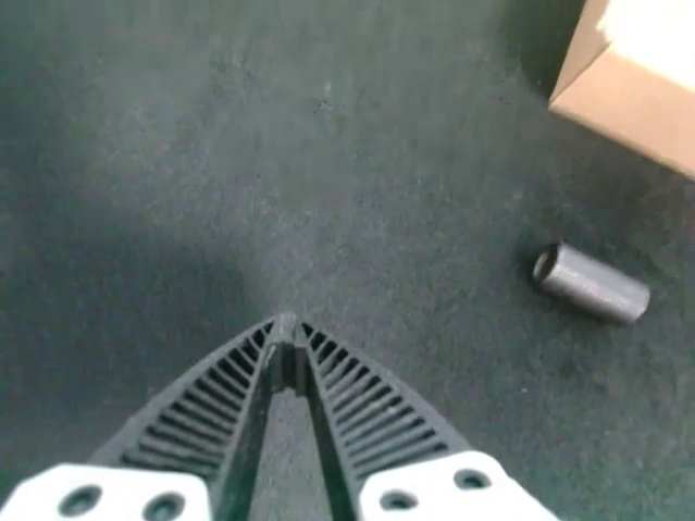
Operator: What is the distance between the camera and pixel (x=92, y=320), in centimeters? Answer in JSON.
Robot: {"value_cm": 15.4}
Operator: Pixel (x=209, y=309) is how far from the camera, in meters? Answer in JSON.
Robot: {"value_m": 0.159}
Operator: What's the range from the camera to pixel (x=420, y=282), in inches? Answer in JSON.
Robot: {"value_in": 6.7}
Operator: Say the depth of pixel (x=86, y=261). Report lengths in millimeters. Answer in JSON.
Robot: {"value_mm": 159}
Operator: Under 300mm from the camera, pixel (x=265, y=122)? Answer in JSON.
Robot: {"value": true}
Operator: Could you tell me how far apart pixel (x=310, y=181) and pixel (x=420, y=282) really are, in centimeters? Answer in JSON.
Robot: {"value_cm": 5.3}
